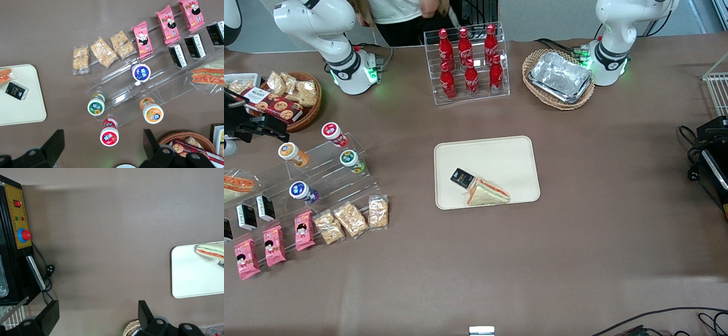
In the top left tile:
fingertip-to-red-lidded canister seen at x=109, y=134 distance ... 24.9 centimeters.
